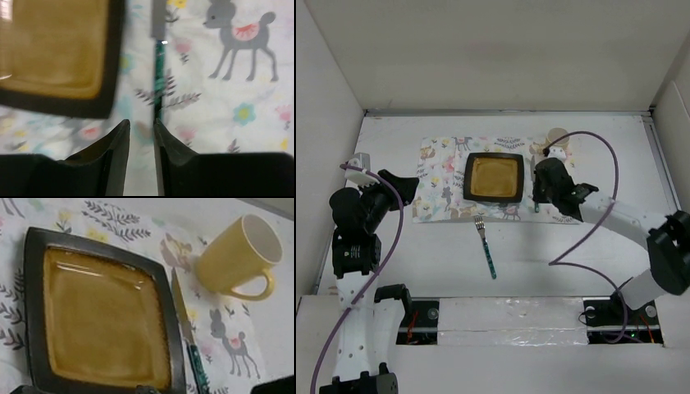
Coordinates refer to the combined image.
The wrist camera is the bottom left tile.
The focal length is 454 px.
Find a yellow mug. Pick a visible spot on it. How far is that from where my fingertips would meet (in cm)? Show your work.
Where the fingertips would meet: at (83, 393), depth ≈ 14.9 cm
Yellow mug: at (237, 254), depth ≈ 59.2 cm
Forward = object depth - fingertip depth = 59.2 - 14.9 = 44.3 cm
Right of the fingertips ≈ 18.4 cm
Down from the fingertips ≈ -13.3 cm
Straight-line distance = sqrt(forward^2 + right^2 + down^2) = sqrt(44.3^2 + 18.4^2 + (-13.3)^2) = 49.8 cm
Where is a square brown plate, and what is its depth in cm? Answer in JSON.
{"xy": [104, 320], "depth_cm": 51.5}
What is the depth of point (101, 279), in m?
0.54
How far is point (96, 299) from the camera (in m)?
0.52
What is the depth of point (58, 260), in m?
0.50
